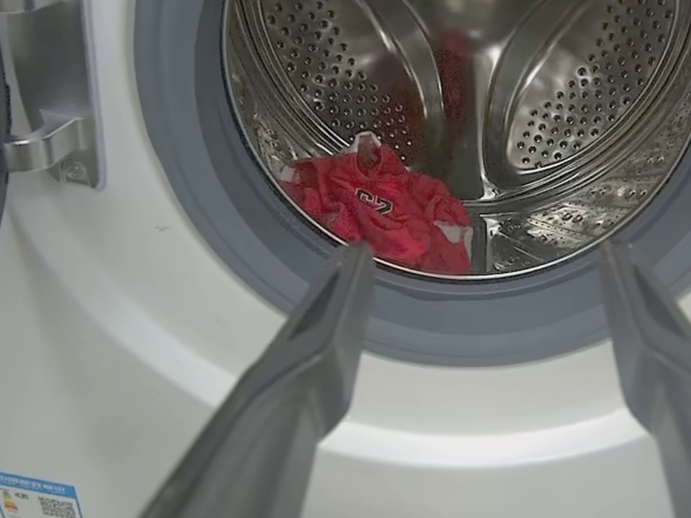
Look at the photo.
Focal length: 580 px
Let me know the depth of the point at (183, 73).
31 cm
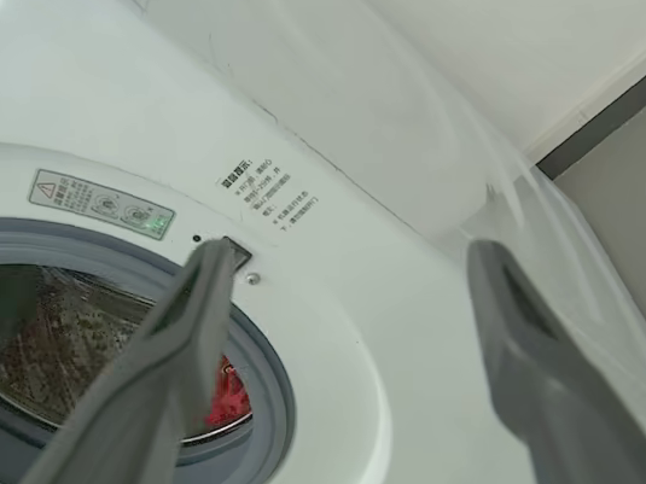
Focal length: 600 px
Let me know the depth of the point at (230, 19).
35 cm
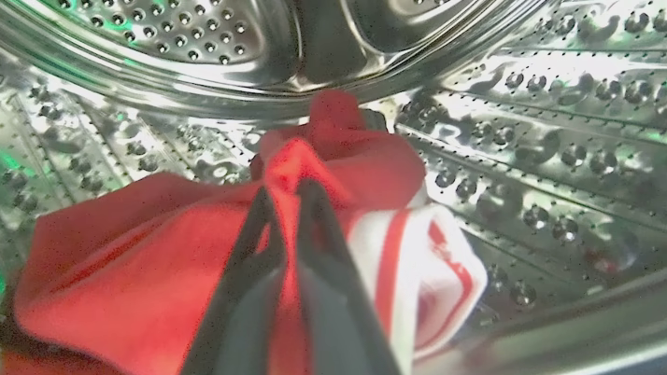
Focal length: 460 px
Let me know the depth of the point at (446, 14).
38 cm
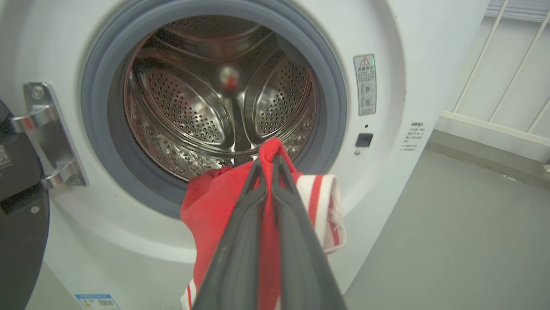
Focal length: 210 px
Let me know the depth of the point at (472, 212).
90 cm
